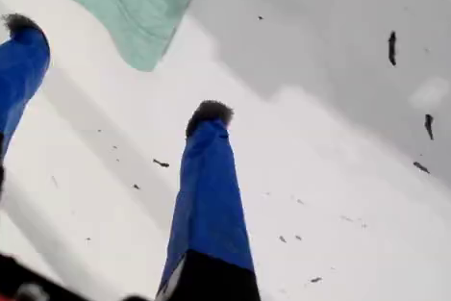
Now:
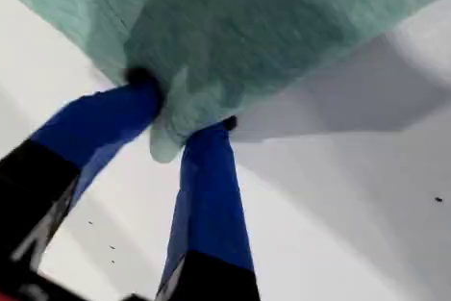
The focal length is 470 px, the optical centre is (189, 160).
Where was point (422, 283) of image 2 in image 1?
[325, 101]
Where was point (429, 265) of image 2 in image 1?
[324, 81]
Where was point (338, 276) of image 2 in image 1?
[274, 121]
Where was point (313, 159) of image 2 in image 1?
[231, 13]
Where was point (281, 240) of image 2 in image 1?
[231, 101]
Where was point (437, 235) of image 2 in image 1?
[319, 48]
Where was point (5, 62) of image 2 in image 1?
[49, 15]
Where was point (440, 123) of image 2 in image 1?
out of view
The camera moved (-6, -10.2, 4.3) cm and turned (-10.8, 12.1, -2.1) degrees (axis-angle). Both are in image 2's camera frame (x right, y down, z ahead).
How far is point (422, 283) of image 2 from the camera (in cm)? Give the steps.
In image 1: (325, 101)
Lens distortion: small
With the camera's turn undone = (325, 101) rotated by (10.8, -12.1, 2.1) degrees = (229, 15)
Disparity in y = 15 - 283 = -268 px
Pixels from centre = 15 - 160 = -145 px
Depth = (focal length * move down - pixels from centre * move ahead) / disparity = (470 * (-10.2) - (-145) * 4.3) / (-268) = (-4794 - (-623.5)) / (-268) = -4170.5 / (-268) = 15.6 cm
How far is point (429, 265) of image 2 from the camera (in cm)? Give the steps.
In image 1: (324, 81)
Lens distortion: small
With the camera's turn undone = (324, 81) rotated by (10.8, -12.1, 2.1) degrees = (229, -6)
Disparity in y = -6 - 265 = -271 px
Pixels from centre = -6 - 160 = -166 px
Depth = (focal length * move down - pixels from centre * move ahead) / disparity = (470 * (-10.2) - (-166) * 4.3) / (-271) = (-4794 - (-713.8)) / (-271) = -4080.2 / (-271) = 15.1 cm
